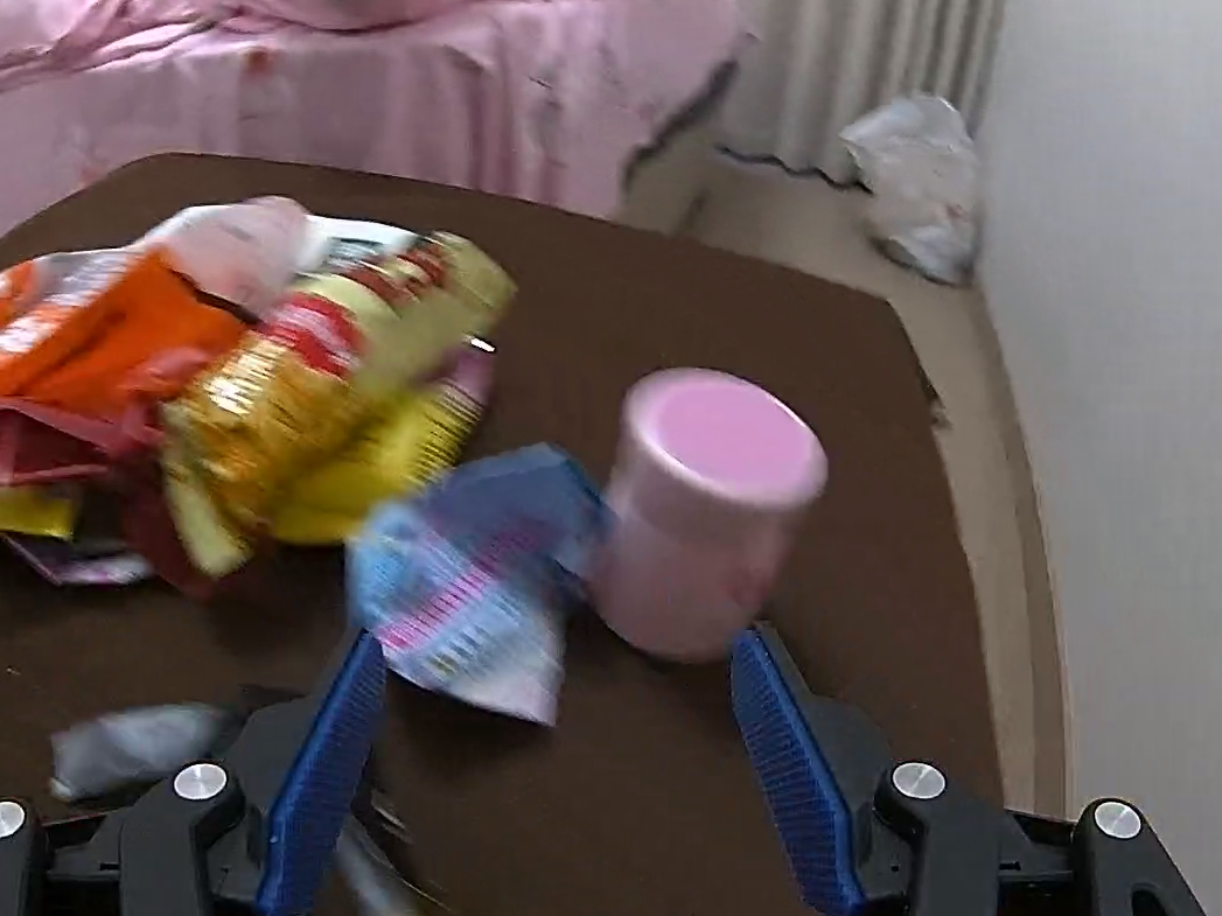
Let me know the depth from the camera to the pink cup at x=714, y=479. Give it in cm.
I'd say 16.4cm.
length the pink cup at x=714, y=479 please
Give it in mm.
I'd say 80mm.
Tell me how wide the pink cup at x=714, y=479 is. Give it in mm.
Close to 50mm.
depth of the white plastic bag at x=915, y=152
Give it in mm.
Close to 1447mm.
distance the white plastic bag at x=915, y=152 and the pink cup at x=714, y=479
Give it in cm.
My estimate is 168.5cm.
